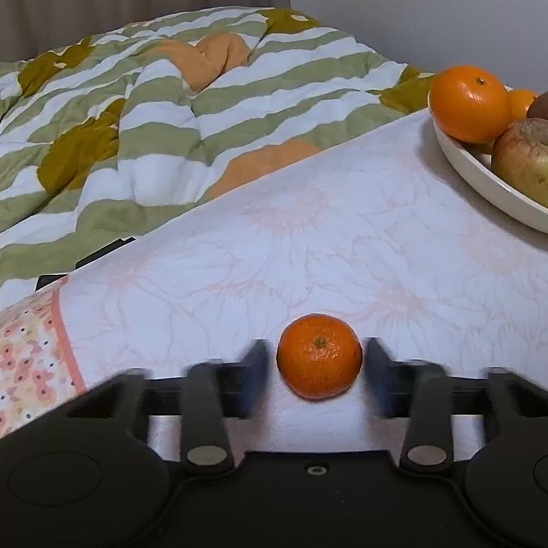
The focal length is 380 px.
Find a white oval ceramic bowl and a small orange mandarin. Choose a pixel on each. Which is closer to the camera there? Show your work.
White oval ceramic bowl: pixel (509, 195), depth ≈ 21.4 cm
Small orange mandarin: pixel (320, 356), depth ≈ 14.3 cm
Depths: 14.3 < 21.4
Closer: small orange mandarin
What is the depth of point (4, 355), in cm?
14.1
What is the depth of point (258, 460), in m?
0.062
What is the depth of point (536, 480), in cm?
4.9
